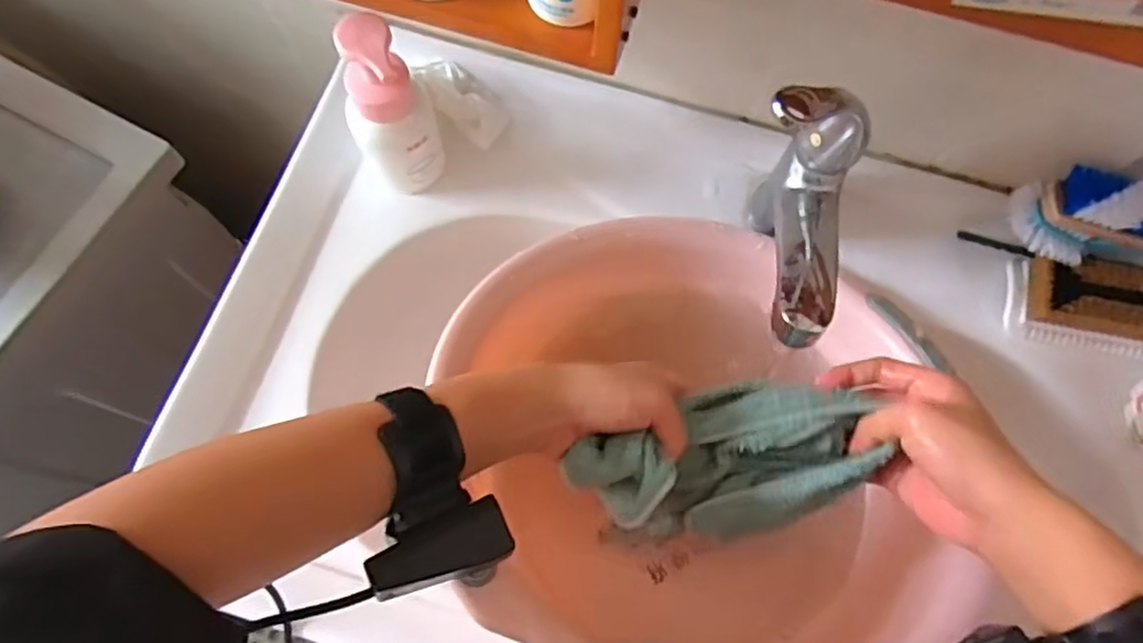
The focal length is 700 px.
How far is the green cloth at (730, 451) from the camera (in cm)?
41.6
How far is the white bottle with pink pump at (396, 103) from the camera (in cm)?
51.6
